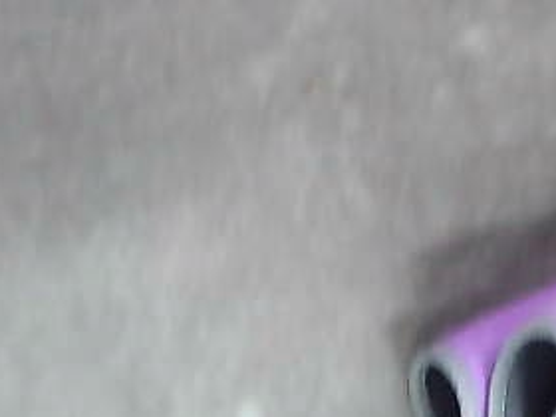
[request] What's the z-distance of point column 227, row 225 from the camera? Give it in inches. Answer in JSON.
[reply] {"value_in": 10.6}
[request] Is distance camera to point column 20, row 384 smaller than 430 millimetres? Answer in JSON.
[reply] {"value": true}
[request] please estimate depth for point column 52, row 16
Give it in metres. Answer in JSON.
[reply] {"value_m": 0.261}
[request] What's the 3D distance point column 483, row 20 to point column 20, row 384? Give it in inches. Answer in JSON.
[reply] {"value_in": 7.3}
